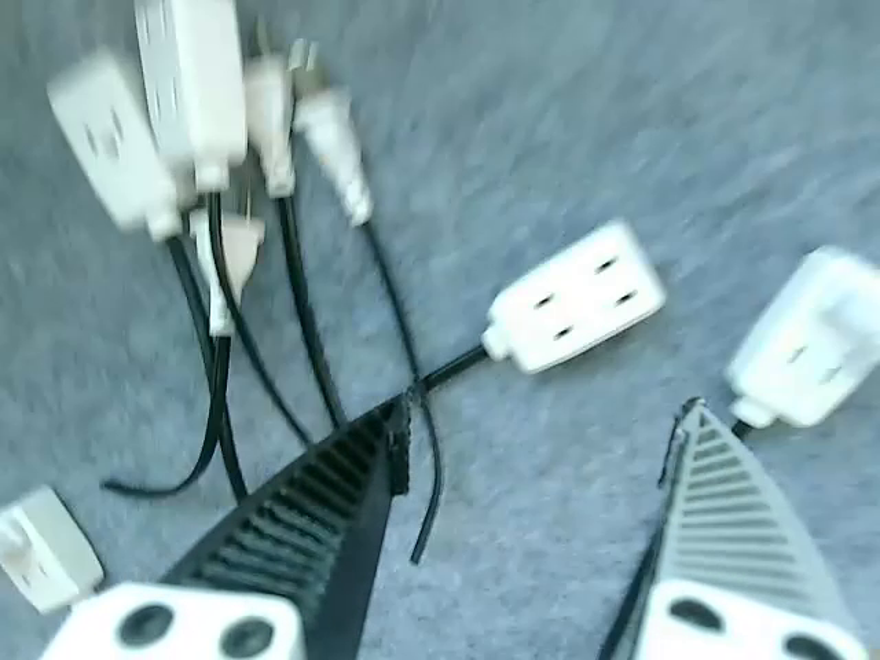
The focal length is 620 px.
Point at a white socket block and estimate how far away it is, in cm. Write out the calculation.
Pixel: (187, 37)
Edges: (147, 98), (242, 89)
Apparent size = sqrt((242 - 147)^2 + (98 - 89)^2) = 95 px
Actual size: about 3.0 cm
Depth = focal length * actual size / apparent size = 620 * 3.0 / 95 = 19.6 cm
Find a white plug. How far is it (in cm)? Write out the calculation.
Pixel: (597, 288)
Edges: (487, 351), (645, 259)
Apparent size = sqrt((645 - 487)^2 + (351 - 259)^2) = 183 px
Actual size: about 6.2 cm
Depth = focal length * actual size / apparent size = 620 * 6.2 / 183 = 21.0 cm
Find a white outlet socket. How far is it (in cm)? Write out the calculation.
Pixel: (811, 349)
Edges: (765, 311), (860, 383)
Apparent size = sqrt((860 - 765)^2 + (383 - 311)^2) = 119 px
Actual size: about 3.7 cm
Depth = focal length * actual size / apparent size = 620 * 3.7 / 119 = 19.3 cm
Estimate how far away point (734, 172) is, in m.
0.199
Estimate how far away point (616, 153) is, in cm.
20.5
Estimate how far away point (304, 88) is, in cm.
21.8
